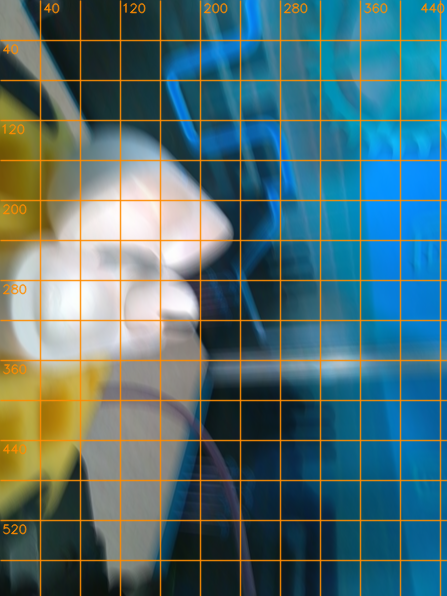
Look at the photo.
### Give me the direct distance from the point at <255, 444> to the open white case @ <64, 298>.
79.8 cm.

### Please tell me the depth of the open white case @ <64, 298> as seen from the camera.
5.9 cm.

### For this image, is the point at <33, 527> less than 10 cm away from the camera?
No.

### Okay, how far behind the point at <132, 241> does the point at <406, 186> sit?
51.3 cm.

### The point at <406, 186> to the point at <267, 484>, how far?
60.2 cm.

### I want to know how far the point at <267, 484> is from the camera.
71.3 cm.

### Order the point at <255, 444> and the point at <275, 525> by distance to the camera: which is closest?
The point at <275, 525>.

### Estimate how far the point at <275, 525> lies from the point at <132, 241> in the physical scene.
73.4 cm.

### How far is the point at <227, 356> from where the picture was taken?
95.1 cm.

